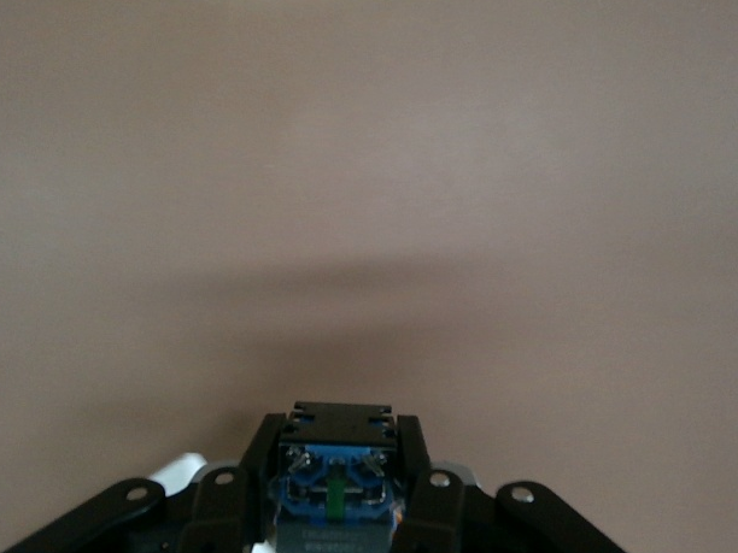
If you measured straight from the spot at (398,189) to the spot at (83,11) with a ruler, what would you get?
roughly 13.1 in
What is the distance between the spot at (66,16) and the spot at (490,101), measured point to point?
roughly 15.6 in
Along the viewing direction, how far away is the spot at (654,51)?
roughly 15.7 in
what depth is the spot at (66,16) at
roughly 16.9 in
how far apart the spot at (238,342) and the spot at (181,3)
roughly 12.6 in
